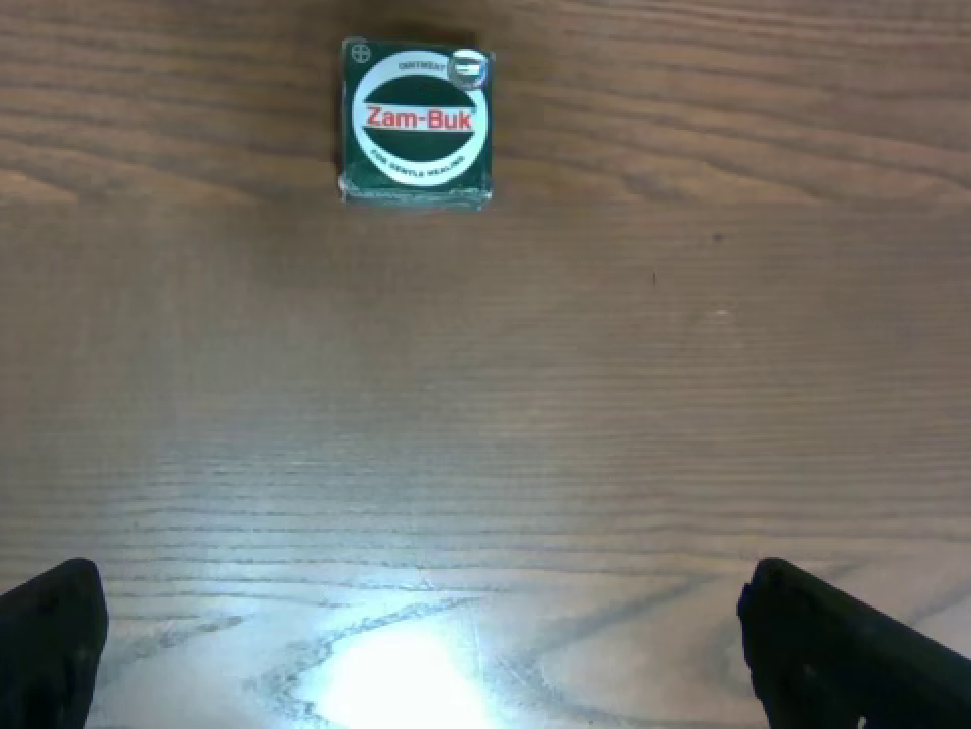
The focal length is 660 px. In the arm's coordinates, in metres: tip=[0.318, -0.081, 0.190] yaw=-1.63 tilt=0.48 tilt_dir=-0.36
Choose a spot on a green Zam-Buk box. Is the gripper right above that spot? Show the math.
Green Zam-Buk box: pixel (417, 88)
Where the gripper would land: (348, 441)
Gap right in the image ≈ 0.025 m
Gap up in the image ≈ 0.148 m
Image right, in the arm's axes = (cos(yaw), sin(yaw)) = (cos(-1.63), sin(-1.63)) = (-0.059, -0.998)
Image up, in the arm's axes = (-sin(yaw), cos(yaw)) = (0.998, -0.059)
Move = gap right × image right + gap up × image up = 0.025 × (-0.059, -0.998) + 0.148 × (0.998, -0.059) = (0.146, -0.034) m
Target = tip + move = (0.318, -0.081) + (0.146, -0.034) = (0.464, -0.115) m
Length of the move = √(0.146² + (-0.034)²) = 0.150 m
Lined up (within 0.02 m)? 0.150 ≥ 0.02, so no
